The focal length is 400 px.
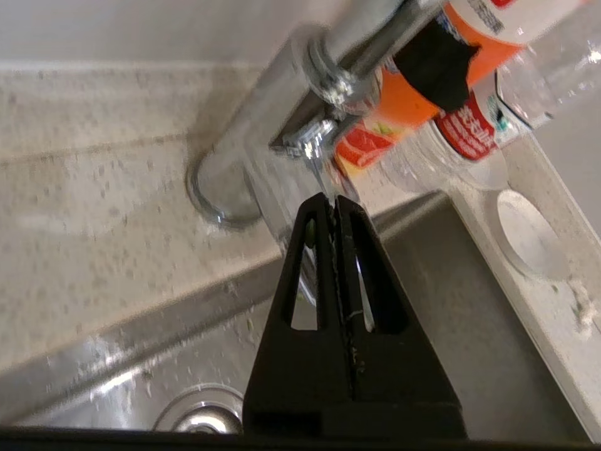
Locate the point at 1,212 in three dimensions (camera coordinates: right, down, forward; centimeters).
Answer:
(-12.6, -0.5, 16.6)

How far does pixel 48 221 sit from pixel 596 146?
0.47 m

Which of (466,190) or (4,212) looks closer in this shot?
(4,212)

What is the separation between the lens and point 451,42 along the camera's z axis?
0.635ft

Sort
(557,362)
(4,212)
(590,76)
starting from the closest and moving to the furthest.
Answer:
(4,212) < (590,76) < (557,362)

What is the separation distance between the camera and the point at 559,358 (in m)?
0.37

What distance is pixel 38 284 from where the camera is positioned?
6.70 inches

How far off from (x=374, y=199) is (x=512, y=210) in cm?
20.4

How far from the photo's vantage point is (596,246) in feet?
1.37

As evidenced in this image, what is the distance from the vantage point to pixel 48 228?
176 millimetres

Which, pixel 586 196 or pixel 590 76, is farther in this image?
pixel 586 196

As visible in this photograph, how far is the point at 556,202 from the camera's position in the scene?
0.43 meters

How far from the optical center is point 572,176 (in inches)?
16.70

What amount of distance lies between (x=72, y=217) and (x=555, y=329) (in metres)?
0.41

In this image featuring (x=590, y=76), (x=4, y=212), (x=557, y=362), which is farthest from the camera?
(x=557, y=362)

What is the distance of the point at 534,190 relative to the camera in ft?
1.44

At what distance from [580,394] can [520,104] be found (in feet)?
0.92

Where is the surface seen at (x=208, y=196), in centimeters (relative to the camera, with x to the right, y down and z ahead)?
(-5.1, -1.6, 22.1)

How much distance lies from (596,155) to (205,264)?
0.41 m

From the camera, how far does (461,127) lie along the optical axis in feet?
0.89

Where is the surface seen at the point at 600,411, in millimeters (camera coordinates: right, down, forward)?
(274, 170, 370)

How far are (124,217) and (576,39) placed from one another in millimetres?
265

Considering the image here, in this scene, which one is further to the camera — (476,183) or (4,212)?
(476,183)
